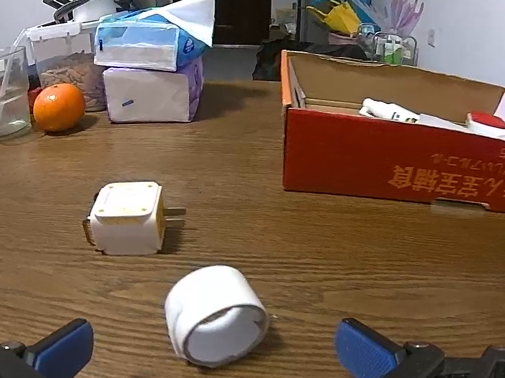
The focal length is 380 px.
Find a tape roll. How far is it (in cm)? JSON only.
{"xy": [216, 322], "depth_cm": 16.6}
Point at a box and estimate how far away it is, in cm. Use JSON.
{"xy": [422, 164], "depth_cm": 26.4}
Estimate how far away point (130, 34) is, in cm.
36.9
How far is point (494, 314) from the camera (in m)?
0.191
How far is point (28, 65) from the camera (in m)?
0.441
